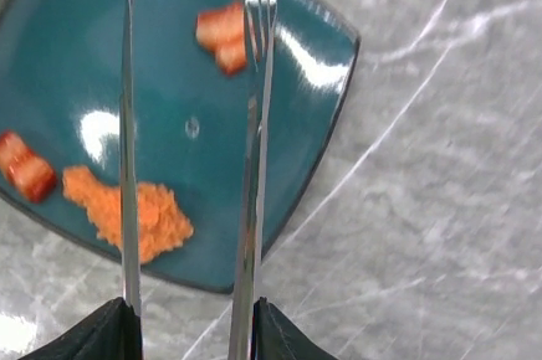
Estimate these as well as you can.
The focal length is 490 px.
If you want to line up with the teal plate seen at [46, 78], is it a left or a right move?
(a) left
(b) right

(a)

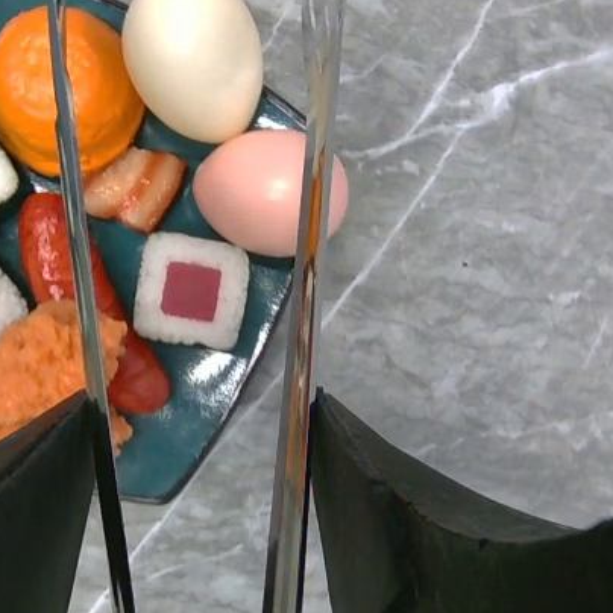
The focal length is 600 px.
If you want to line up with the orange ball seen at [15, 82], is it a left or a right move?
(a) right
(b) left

(b)

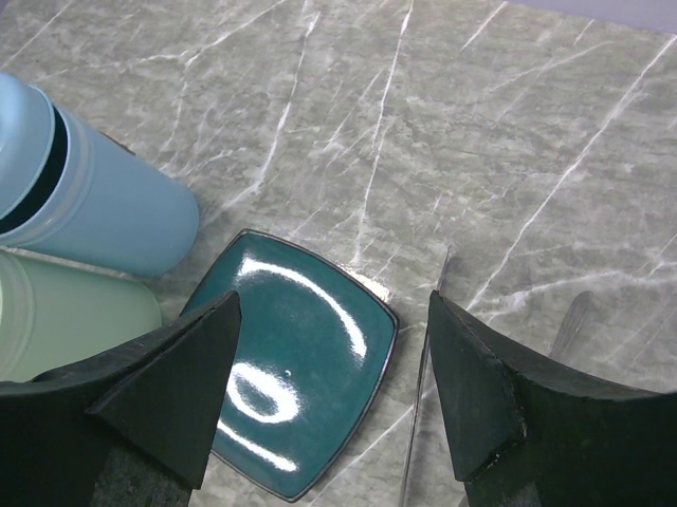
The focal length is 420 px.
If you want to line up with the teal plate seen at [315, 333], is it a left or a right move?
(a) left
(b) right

(a)

